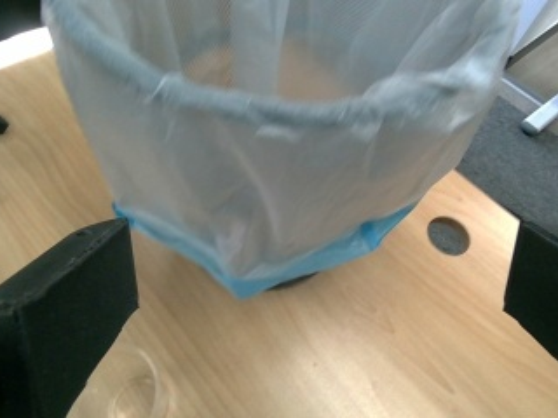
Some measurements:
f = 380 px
Q1. Seen from the camera, which is farther off, the spot at pixel [346, 63] or the spot at pixel [173, 91]?
A1. spot at pixel [346, 63]

Q2. Straight-line distance, the spot at pixel [346, 63] to the spot at pixel [95, 129]? Give it in mm. A rough figure will do.
A2. 214

Q3. What's the camera depth reading for the spot at pixel [95, 129]? Give it in mm. A rough figure will do.
A3. 194

Q4. Tell me the distance from the viewpoint to the spot at pixel [156, 281]. Give it in mm. A rough figure will do.
A4. 373

Q5. Give me the depth of the spot at pixel [299, 122]. Give it in mm. A rough figure will do.
A5. 136

Q6. Need the farther of the spot at pixel [438, 150] and the spot at pixel [353, 215] from the camera.
A6. spot at pixel [353, 215]

Q7. Could you work out the distance between the spot at pixel [173, 91] and the spot at pixel [299, 122]? Give it in mm. A rough figure will do.
A7. 47

